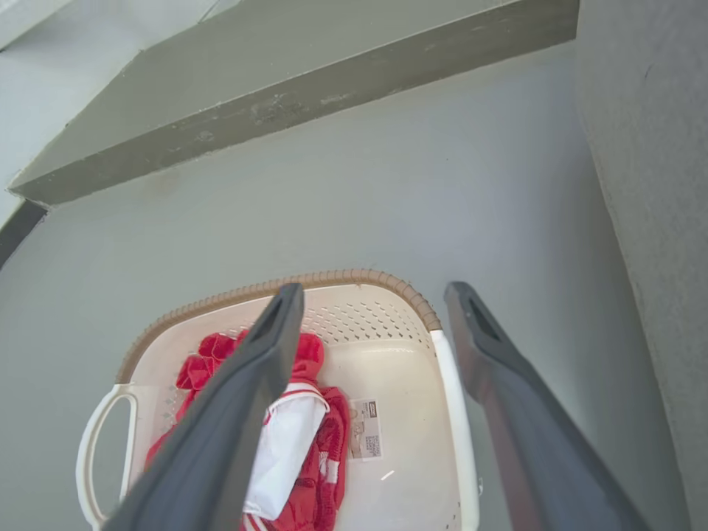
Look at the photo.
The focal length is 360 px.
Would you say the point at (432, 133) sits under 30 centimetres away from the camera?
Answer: No.
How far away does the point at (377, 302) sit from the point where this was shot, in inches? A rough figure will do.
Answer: 11 inches.
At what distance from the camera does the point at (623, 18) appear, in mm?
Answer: 171 millimetres.
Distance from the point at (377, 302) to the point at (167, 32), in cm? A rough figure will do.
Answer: 75 centimetres.
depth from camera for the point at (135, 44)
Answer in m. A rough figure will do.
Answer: 0.70 metres.
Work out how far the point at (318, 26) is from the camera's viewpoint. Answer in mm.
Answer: 496 millimetres.
